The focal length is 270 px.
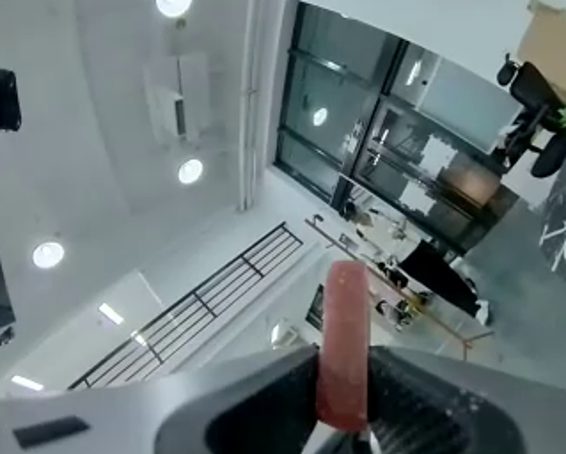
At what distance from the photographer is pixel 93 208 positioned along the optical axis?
4.971 meters

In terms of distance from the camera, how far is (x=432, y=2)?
217.3 centimetres

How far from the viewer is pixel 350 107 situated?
4.176 m

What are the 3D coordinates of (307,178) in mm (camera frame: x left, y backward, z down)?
(-539, -5916, -1092)

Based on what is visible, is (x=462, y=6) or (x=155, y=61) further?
(x=155, y=61)

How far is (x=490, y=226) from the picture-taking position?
3.324 meters

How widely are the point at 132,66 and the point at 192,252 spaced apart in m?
3.919

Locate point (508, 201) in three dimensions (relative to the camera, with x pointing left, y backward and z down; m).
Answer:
(-3.180, -2.969, -0.355)

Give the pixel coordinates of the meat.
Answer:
(341, 314)

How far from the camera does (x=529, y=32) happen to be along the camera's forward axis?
5.177ft

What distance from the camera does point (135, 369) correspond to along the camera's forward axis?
15.510 feet

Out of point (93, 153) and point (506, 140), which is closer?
point (506, 140)

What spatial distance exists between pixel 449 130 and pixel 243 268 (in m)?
4.731

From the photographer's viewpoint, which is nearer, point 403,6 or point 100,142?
point 403,6

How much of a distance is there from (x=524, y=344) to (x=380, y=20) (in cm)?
380.5

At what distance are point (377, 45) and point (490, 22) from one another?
1685 millimetres

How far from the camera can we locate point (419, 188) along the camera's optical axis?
397.0 cm

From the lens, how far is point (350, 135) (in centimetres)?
434.3
